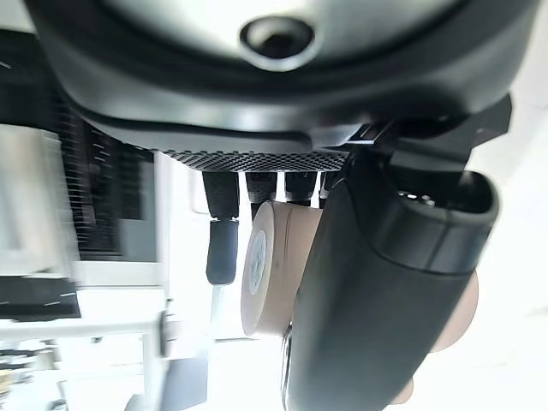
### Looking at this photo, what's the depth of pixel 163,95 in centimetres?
5.2

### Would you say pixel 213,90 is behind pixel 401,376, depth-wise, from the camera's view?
No

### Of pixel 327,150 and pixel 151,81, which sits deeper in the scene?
pixel 327,150

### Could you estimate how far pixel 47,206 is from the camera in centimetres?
45.4

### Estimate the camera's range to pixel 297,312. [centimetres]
9.0

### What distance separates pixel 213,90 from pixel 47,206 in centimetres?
57.0

